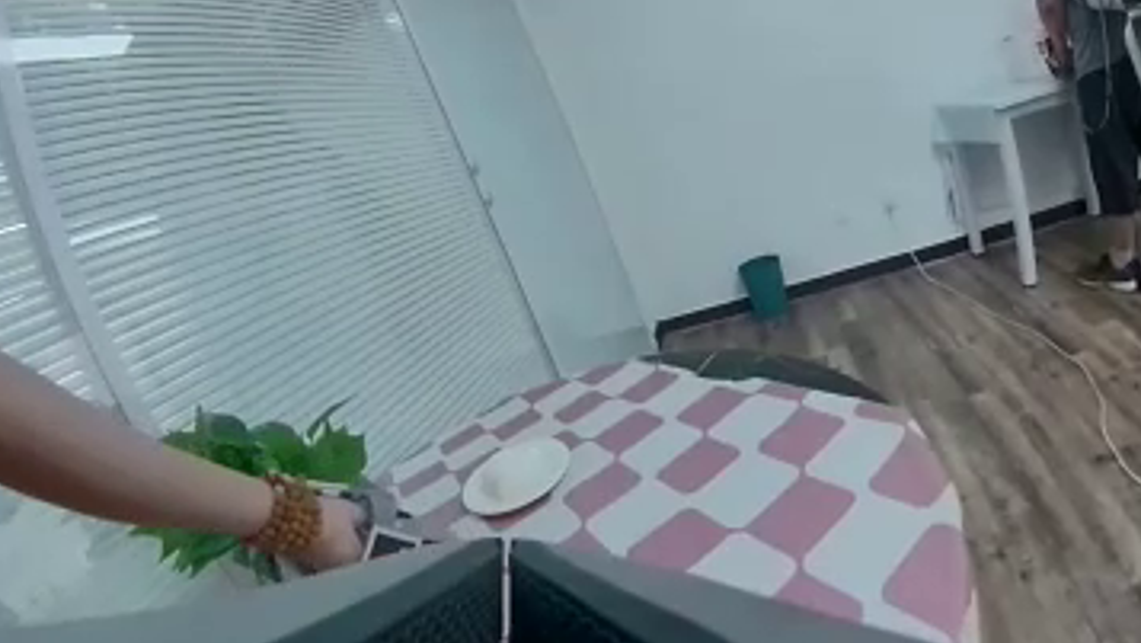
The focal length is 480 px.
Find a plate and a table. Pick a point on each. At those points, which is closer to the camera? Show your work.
Plate: pixel (516, 478), depth ≈ 53.0 cm
Table: pixel (810, 462), depth ≈ 35.6 cm
Compare the depths: 35.6 < 53.0
Answer: table
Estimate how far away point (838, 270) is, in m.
2.029
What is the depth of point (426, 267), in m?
1.083
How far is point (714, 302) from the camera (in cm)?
227.6
